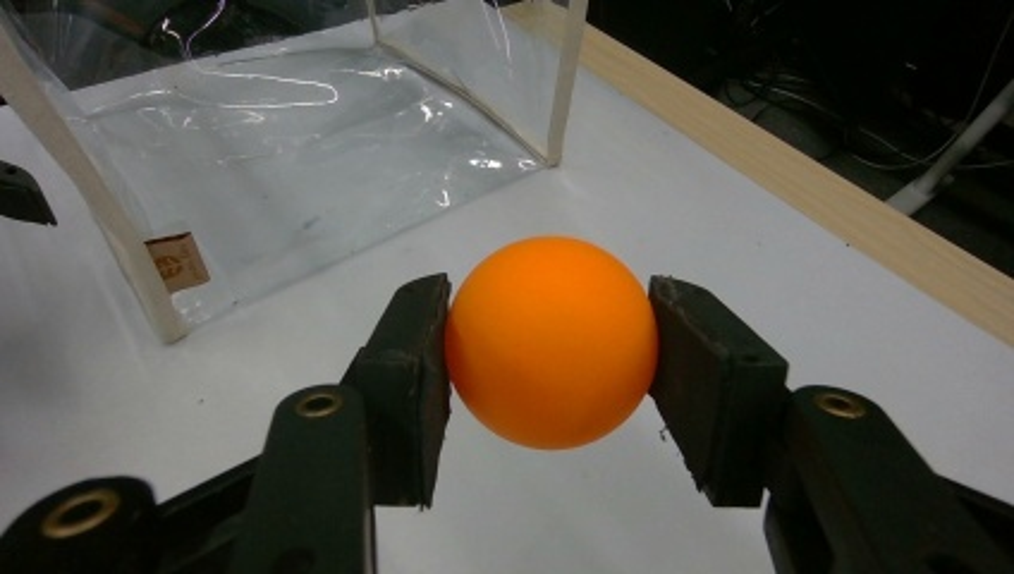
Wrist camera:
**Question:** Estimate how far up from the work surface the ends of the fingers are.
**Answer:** The drop is 12.9 cm.

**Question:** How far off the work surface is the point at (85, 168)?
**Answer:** It's 9.9 cm up.

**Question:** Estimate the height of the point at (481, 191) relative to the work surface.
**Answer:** It's 0.0 cm up.

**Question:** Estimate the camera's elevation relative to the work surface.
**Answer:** The camera is at 22.0 cm.

